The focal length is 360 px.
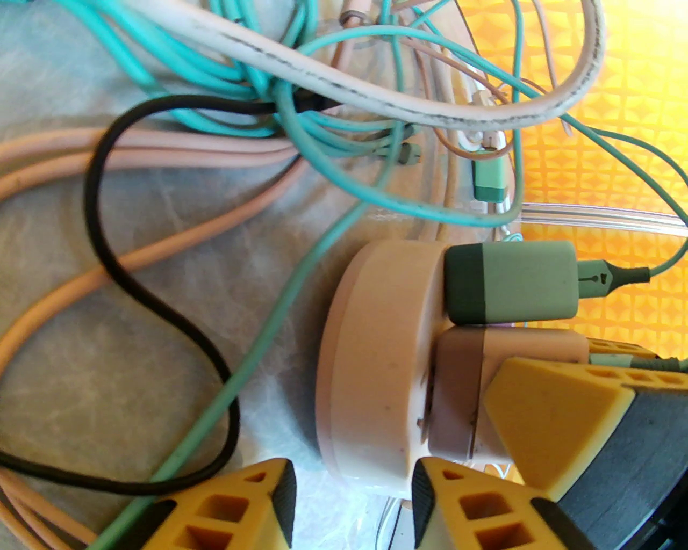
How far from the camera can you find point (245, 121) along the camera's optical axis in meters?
0.081

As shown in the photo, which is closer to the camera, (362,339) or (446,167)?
(362,339)

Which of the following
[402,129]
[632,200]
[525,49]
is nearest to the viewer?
[402,129]

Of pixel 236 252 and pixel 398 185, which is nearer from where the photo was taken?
pixel 236 252

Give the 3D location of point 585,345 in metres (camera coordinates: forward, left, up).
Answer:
(0.083, -0.068, -0.016)

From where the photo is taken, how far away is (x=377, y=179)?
14.1 cm

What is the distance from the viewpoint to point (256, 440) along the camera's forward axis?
0.095 m

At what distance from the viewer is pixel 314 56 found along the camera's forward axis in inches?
3.99

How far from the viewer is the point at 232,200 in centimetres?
8.3

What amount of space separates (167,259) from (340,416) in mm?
61

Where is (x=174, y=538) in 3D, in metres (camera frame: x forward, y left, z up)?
(0.048, 0.031, -0.047)

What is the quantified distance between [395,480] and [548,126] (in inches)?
22.86

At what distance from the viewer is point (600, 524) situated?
51 millimetres

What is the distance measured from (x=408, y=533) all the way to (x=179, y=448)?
202 mm

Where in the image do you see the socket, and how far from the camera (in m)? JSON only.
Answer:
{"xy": [377, 366], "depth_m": 0.091}

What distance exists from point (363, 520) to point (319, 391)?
11.5cm

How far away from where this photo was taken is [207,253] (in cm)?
7.9

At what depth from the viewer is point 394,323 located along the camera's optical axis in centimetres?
9.4

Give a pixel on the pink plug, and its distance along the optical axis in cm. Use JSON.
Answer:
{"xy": [463, 398], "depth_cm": 9.6}
